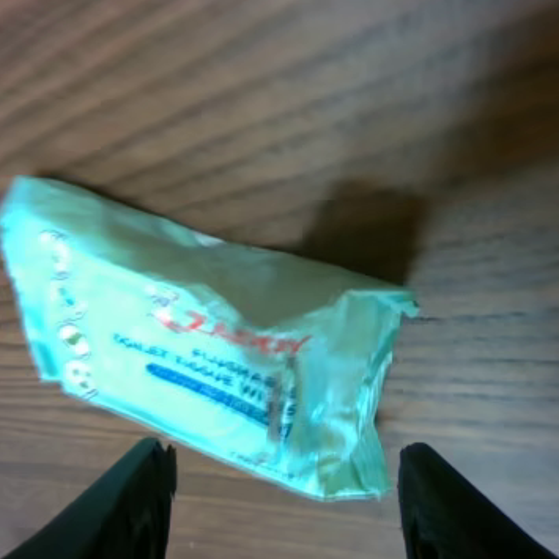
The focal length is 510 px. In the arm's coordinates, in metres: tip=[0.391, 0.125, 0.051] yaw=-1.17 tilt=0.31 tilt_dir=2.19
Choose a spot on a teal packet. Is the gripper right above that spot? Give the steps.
Teal packet: at (219, 337)
Spot straight below the gripper: (335, 371)
Offset right in the picture ≈ -0.029 m
Offset up in the picture ≈ 0.004 m
Picture right, in the arm's axes = (cos(yaw), sin(yaw)) = (cos(-1.17), sin(-1.17)) = (0.390, -0.921)
Picture up, in the arm's axes = (-sin(yaw), cos(yaw)) = (0.921, 0.390)
Move = offset right × picture right + offset up × picture up = -0.029 × (0.390, -0.921) + 0.004 × (0.921, 0.390) = (-0.008, 0.028) m
New position = tip + move = (0.391, 0.125) + (-0.008, 0.028) = (0.383, 0.153) m
Distance to move = √((-0.008)² + 0.028²) = 0.029 m
Lined up (within 0.02 m)? 0.029 ≥ 0.02, so no
